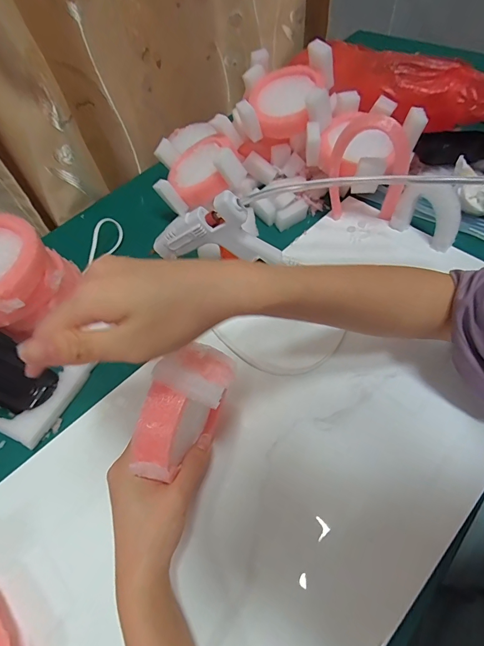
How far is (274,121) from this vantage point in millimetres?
445

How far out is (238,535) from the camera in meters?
0.28

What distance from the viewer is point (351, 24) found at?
1125mm

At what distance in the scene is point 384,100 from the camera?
0.47 meters

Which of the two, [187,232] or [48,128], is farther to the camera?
[48,128]

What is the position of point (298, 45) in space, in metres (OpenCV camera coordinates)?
(0.110, -0.537, 0.704)

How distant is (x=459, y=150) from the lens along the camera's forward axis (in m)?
0.48

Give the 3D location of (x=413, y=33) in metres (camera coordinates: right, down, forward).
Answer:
(0.522, -0.881, 1.102)

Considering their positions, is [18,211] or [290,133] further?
[18,211]

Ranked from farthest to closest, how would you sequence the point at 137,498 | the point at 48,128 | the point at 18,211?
the point at 18,211 > the point at 48,128 > the point at 137,498

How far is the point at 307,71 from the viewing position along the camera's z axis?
0.46 m

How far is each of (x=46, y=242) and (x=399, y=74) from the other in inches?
20.98

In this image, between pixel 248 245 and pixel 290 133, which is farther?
pixel 290 133

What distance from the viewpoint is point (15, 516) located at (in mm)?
304

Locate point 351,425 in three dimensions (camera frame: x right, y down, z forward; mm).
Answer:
(98, 92, 321)

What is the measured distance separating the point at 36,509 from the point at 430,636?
0.39 meters

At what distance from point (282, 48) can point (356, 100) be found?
0.35 meters

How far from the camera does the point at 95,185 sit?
54.1cm

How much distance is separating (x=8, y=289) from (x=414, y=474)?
0.37 m

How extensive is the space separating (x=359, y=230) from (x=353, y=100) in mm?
160

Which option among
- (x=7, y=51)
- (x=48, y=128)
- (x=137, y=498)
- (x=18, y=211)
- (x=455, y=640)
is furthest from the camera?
(x=18, y=211)

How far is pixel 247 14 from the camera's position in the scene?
647mm

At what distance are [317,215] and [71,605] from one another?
0.48 m
